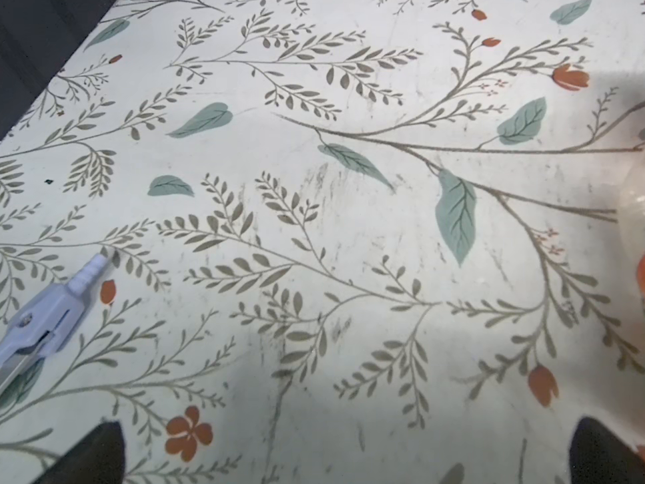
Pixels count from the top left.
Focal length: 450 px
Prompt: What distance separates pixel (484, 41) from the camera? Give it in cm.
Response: 21.3 centimeters

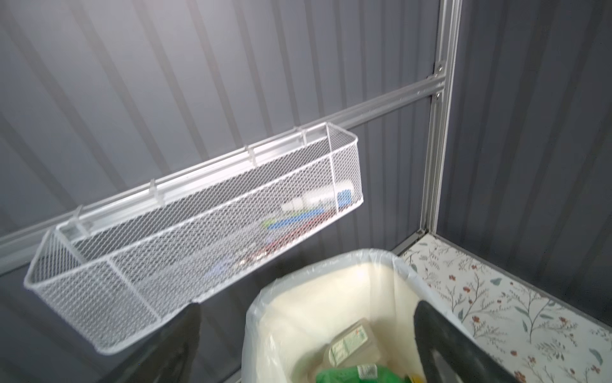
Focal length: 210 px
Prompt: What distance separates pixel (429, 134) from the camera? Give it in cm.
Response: 62.2 centimeters

